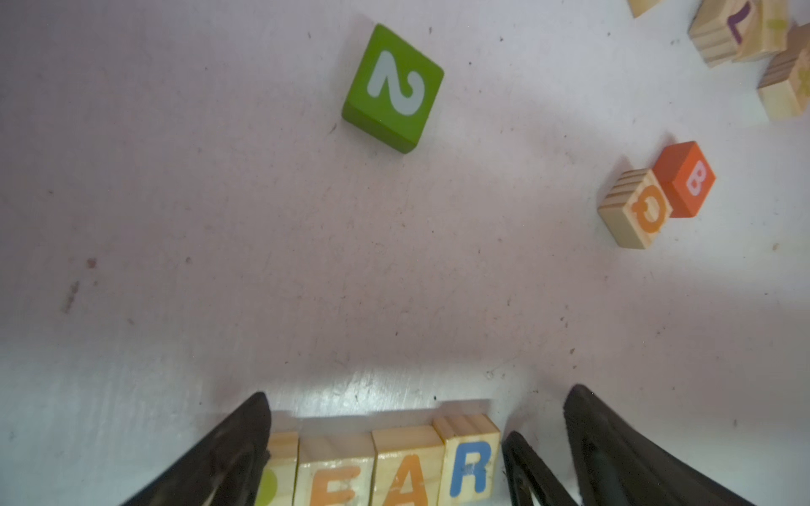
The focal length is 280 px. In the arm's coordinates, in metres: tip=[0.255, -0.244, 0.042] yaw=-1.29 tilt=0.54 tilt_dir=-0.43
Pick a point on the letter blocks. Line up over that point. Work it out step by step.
Letter blocks: at (350, 447)
Going straight down, the gripper lands at: (380, 367)
Error right in the picture: about -0.015 m
Error up in the picture: about -0.026 m
Picture right, in the arm's axes = (cos(yaw), sin(yaw)) = (cos(-1.29), sin(-1.29)) = (0.277, -0.961)
Picture up, in the arm's axes = (-sin(yaw), cos(yaw)) = (0.961, 0.277)
Move = error right * picture right + error up * picture up = -0.015 * (0.277, -0.961) + (-0.026) * (0.961, 0.277) = (-0.029, 0.007) m
New position = tip + move = (0.255, -0.244) + (-0.029, 0.007) = (0.226, -0.237) m
Distance to move = sqrt((-0.029)^2 + 0.007^2) = 0.030 m
Lined up before moving (within 0.02 m)? 0.030 >= 0.02, so no
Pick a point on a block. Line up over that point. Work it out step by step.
Block: at (405, 447)
Going straight down, the gripper lands at: (380, 367)
Error right in the picture: about 0.007 m
Error up in the picture: about -0.028 m
Picture right, in the arm's axes = (cos(yaw), sin(yaw)) = (cos(-1.29), sin(-1.29)) = (0.277, -0.961)
Picture up, in the arm's axes = (-sin(yaw), cos(yaw)) = (0.961, 0.277)
Move = error right * picture right + error up * picture up = 0.007 * (0.277, -0.961) + (-0.028) * (0.961, 0.277) = (-0.025, -0.014) m
New position = tip + move = (0.255, -0.244) + (-0.025, -0.014) = (0.230, -0.258) m
Distance to move = sqrt((-0.025)^2 + (-0.014)^2) = 0.029 m
Lined up before moving (within 0.02 m)? 0.029 >= 0.02, so no
